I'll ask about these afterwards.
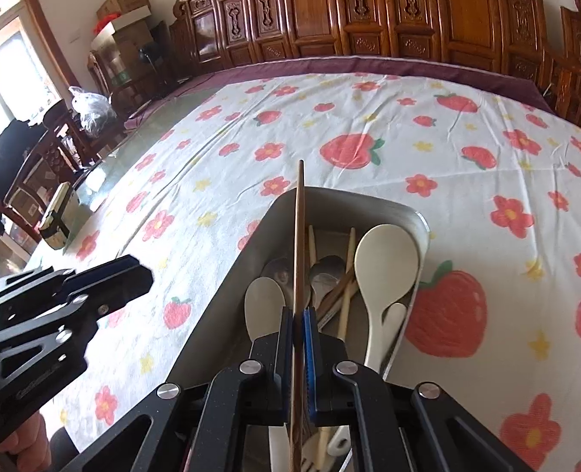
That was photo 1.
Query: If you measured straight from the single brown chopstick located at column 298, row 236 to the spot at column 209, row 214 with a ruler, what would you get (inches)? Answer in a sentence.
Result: I get 7.7 inches.
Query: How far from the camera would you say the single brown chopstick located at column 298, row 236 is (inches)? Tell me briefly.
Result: 5.9 inches.
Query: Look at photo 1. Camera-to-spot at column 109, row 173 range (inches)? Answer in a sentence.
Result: The spot at column 109, row 173 sits about 21.2 inches away.
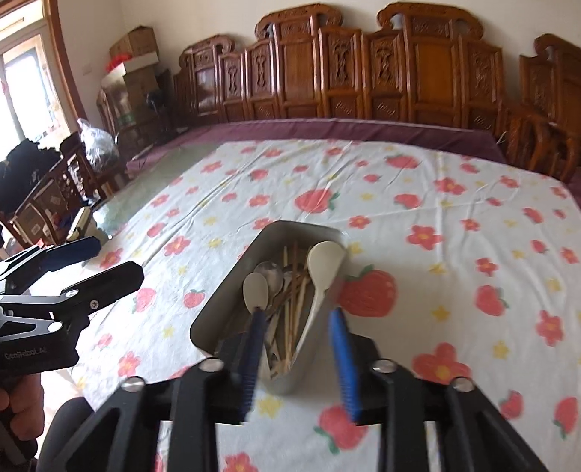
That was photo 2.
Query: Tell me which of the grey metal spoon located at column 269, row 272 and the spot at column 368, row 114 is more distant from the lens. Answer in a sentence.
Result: The spot at column 368, row 114 is deeper.
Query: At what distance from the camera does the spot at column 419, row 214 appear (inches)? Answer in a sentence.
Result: It's 16.2 inches away.
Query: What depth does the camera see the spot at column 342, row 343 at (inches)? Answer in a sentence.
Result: I'd estimate 3.7 inches.
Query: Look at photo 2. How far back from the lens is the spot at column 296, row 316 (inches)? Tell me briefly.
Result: Depth: 11.8 inches.
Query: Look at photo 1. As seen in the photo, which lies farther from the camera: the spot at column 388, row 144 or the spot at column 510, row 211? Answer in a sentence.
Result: The spot at column 388, row 144 lies farther out.
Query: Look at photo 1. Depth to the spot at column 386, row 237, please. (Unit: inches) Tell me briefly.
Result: 7.4 inches.
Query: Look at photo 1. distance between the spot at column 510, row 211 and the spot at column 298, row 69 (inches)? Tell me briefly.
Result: 39.3 inches or so.
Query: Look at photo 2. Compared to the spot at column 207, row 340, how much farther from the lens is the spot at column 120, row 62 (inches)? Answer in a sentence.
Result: It's 42.9 inches deeper.
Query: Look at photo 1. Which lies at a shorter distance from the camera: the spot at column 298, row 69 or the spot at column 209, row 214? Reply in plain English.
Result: The spot at column 209, row 214, by the look of it.
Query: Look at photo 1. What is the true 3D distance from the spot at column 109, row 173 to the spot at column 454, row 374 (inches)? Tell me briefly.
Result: Around 29.2 inches.
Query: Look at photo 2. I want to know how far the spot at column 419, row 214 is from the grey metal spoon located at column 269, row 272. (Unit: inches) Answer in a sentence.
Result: It's about 10.6 inches.
